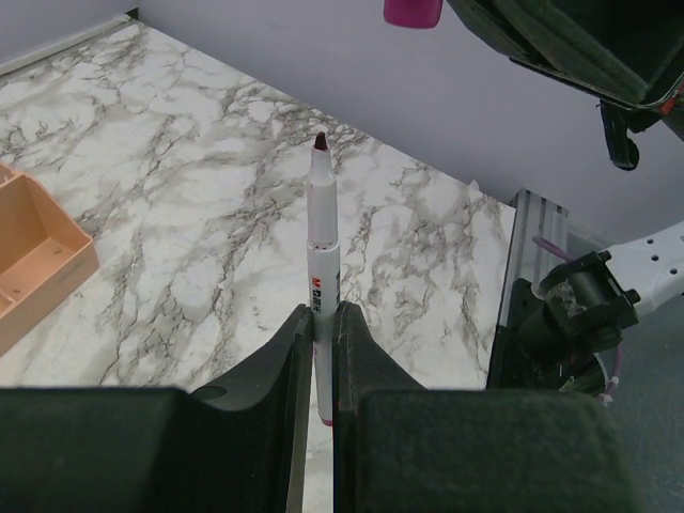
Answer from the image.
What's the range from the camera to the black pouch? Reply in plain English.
No black pouch in view, so I can't say.
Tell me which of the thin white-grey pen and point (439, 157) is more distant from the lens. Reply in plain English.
Given the thin white-grey pen and point (439, 157), the farther one from the lens is point (439, 157).
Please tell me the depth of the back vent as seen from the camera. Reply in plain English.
I'd need a view that shows the back vent, and this one doesn't.
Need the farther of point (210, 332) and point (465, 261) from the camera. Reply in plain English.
Between point (210, 332) and point (465, 261), the greater distance from the camera belongs to point (465, 261).
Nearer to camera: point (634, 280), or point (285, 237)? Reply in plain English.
Looking at point (634, 280) and point (285, 237), what sits nearer the lens is point (634, 280).
